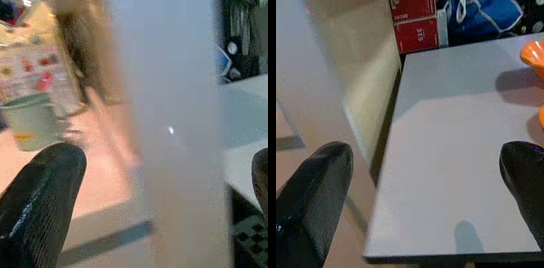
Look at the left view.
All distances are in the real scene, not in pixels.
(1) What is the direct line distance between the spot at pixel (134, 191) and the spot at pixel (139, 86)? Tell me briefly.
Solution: approx 10.8 cm
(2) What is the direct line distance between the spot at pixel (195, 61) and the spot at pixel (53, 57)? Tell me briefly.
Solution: approx 37.1 cm
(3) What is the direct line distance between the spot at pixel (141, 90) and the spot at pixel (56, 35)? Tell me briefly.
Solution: approx 35.4 cm
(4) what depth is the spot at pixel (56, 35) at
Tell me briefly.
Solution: Depth: 52.7 cm.
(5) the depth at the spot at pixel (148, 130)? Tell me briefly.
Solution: Close to 26.0 cm.
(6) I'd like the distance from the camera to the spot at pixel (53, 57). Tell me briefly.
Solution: Somewhere near 53.7 cm.
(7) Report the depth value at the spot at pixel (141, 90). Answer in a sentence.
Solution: That's 24.5 cm.
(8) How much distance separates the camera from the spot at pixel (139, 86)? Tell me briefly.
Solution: Approximately 24.4 cm.
